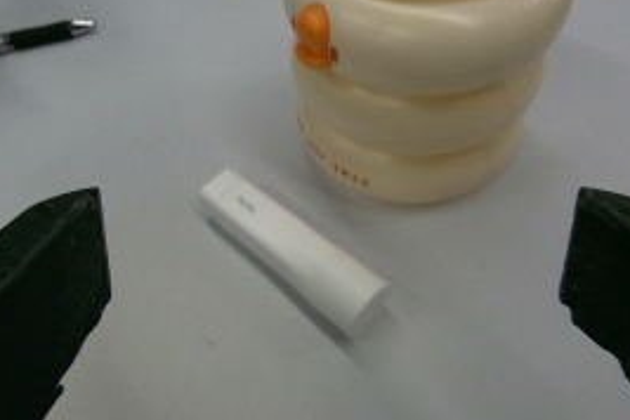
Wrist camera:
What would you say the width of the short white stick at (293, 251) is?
2.1 cm, roughly.

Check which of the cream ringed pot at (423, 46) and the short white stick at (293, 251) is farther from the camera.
The short white stick is further.

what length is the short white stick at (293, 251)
Around 8.7 cm long.

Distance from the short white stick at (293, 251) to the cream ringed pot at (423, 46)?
Best guess: 8.9 cm.

